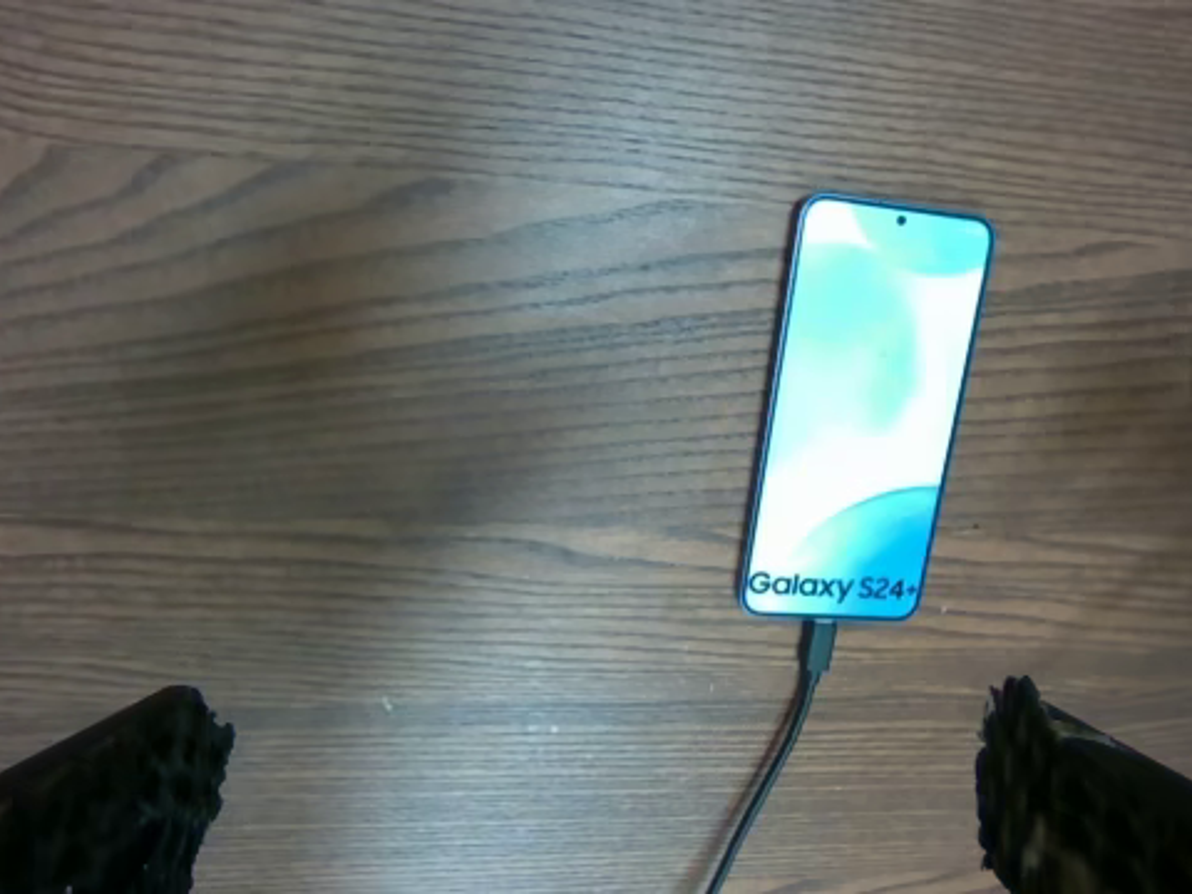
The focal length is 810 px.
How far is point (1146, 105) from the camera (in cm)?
29.9
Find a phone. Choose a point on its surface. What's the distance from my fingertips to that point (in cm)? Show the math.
Where the fingertips would meet: pixel (603, 734), depth ≈ 9.5 cm
Phone: pixel (887, 276), depth ≈ 28.9 cm
Forward = object depth - fingertip depth = 28.9 - 9.5 = 19.4 cm
Right of the fingertips ≈ 10.0 cm
Down from the fingertips ≈ -9.5 cm
Distance = sqrt(forward^2 + right^2 + down^2) = sqrt(19.4^2 + 10.0^2 + (-9.5)^2) = 23.8 cm
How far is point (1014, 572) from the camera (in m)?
0.34
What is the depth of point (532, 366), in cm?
28.5
